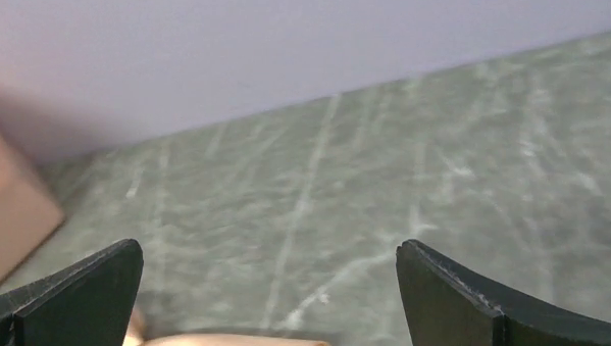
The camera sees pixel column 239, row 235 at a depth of 46.5 cm.
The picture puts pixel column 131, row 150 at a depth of 61.4 cm.
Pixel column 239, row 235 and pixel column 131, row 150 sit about 25.0 cm from each other.
